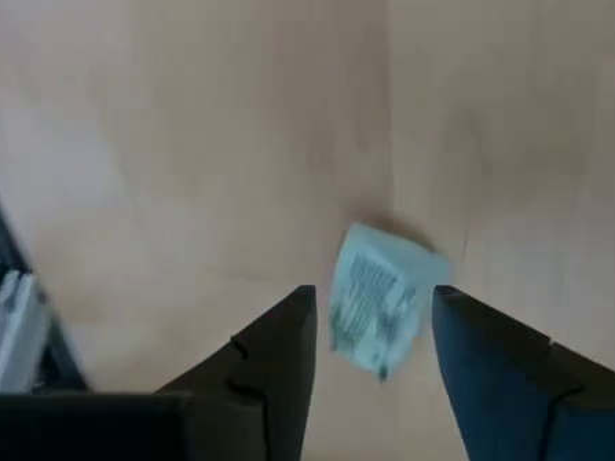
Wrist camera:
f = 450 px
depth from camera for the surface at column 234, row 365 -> 6.6 cm.
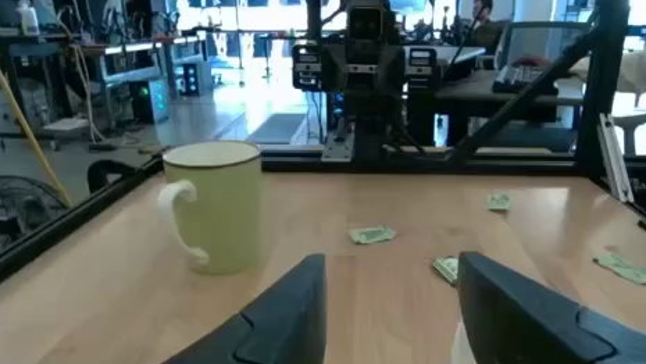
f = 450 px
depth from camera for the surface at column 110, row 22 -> 412.6 cm.
